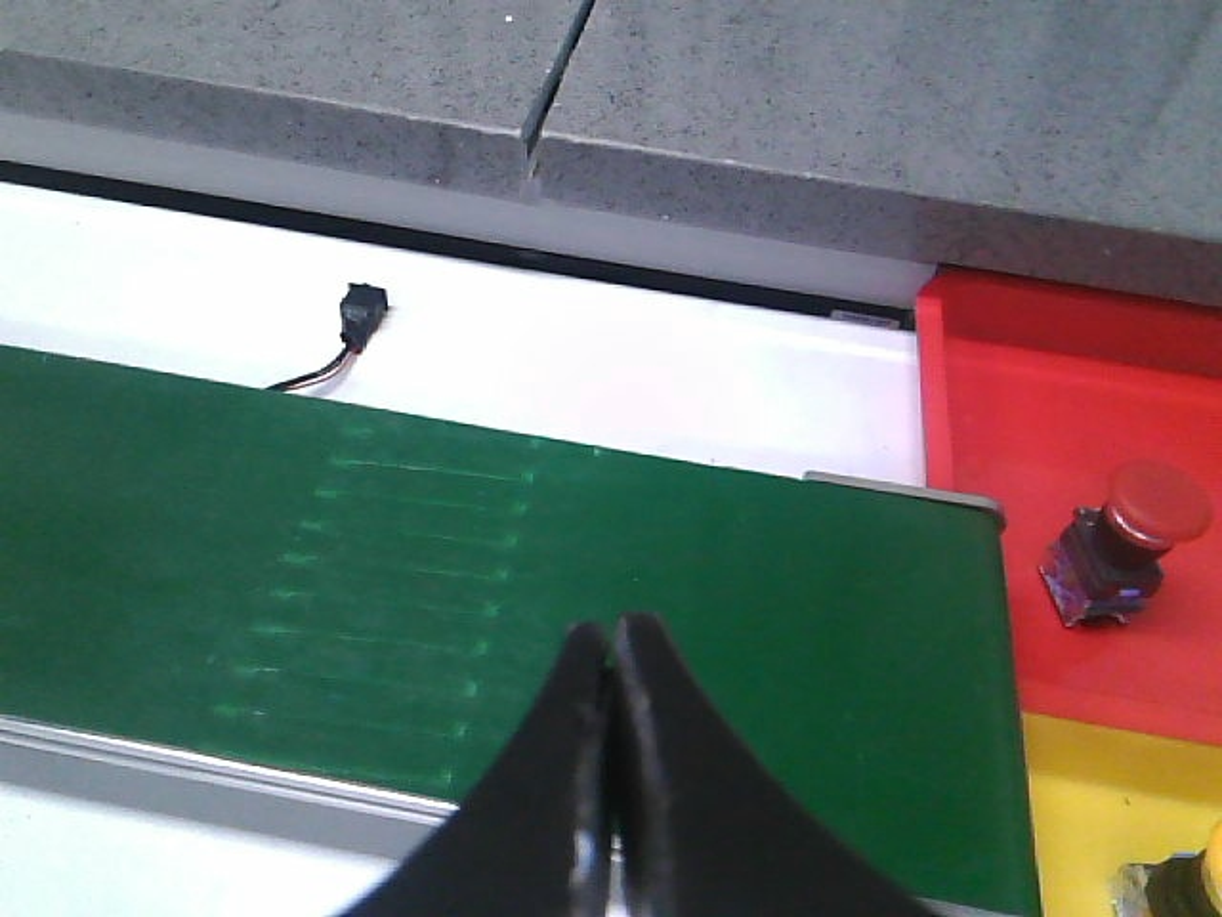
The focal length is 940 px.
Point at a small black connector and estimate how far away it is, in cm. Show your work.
Position in the image: (363, 310)
Opposite edges: (345, 344), (374, 287)
Size in pixels = √((374 − 345)² + (344 − 287)²) = 64 px
True size ≈ 3.6 cm
Distance from the camera = focal length × true size / size in pixels = 940 × 3.6 / 64 = 52.9 cm
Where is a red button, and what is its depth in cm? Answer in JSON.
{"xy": [1159, 505], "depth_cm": 36.5}
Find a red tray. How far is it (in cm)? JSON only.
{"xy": [1054, 383], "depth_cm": 51.2}
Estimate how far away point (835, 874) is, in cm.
6.3
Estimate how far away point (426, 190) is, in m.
0.52
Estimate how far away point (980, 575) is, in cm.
35.0
